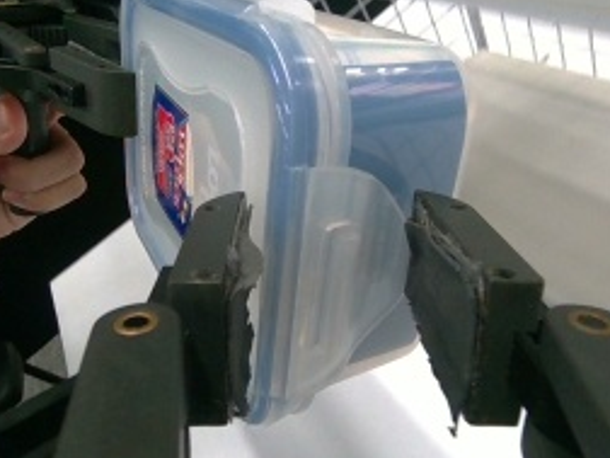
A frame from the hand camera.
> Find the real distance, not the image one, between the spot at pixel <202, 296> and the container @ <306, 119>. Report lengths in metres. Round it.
0.04 metres
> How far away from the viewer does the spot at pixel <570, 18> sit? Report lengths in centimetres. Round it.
13 centimetres
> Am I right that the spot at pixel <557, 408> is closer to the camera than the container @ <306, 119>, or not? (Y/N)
Y
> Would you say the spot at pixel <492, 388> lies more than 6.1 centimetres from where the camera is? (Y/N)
Y
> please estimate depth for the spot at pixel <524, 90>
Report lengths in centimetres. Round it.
38 centimetres
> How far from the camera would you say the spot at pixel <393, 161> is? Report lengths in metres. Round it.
0.11 metres
